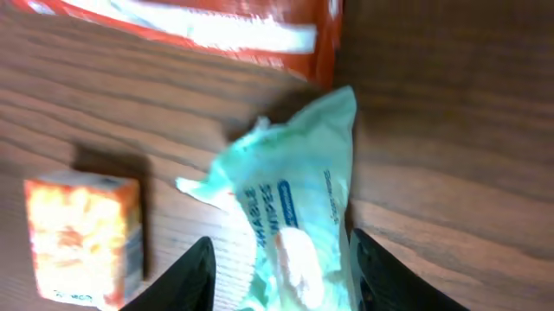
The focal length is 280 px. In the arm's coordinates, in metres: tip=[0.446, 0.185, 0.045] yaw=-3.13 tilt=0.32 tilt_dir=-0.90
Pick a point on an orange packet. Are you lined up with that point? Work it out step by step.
Orange packet: at (83, 206)
Where the gripper would land: (281, 237)
Error right in the image: about -0.100 m
Error up in the image: about 0.001 m
Image right, in the arm's axes = (cos(yaw), sin(yaw)) = (cos(-3.13), sin(-3.13)) = (-1.000, -0.012)
Image up, in the arm's axes = (-sin(yaw), cos(yaw)) = (0.012, -1.000)
Move = error right * image right + error up * image up = -0.100 * (-1.000, -0.012) + 0.001 * (0.012, -1.000) = (0.100, 0.000) m
Goal = tip + move = (0.446, 0.185) + (0.100, 0.000) = (0.546, 0.185) m
Length of the move = sqrt(0.100^2 + 0.000^2) = 0.100 m
Lined up (within 0.02 m)? 0.100 >= 0.02, so no
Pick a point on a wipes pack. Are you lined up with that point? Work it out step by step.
Wipes pack: at (281, 171)
Where the gripper would land: (281, 237)
Error right in the image: about -0.002 m
Error up in the image: about 0.025 m
Image right, in the arm's axes = (cos(yaw), sin(yaw)) = (cos(-3.13), sin(-3.13)) = (-1.000, -0.012)
Image up, in the arm's axes = (-sin(yaw), cos(yaw)) = (0.012, -1.000)
Move = error right * image right + error up * image up = -0.002 * (-1.000, -0.012) + 0.025 * (0.012, -1.000) = (0.002, -0.025) m
Goal = tip + move = (0.446, 0.185) + (0.002, -0.025) = (0.448, 0.160) m
Length of the move = sqrt(0.002^2 + (-0.025)^2) = 0.025 m
Lined up (within 0.02 m)? 0.025 >= 0.02, so no
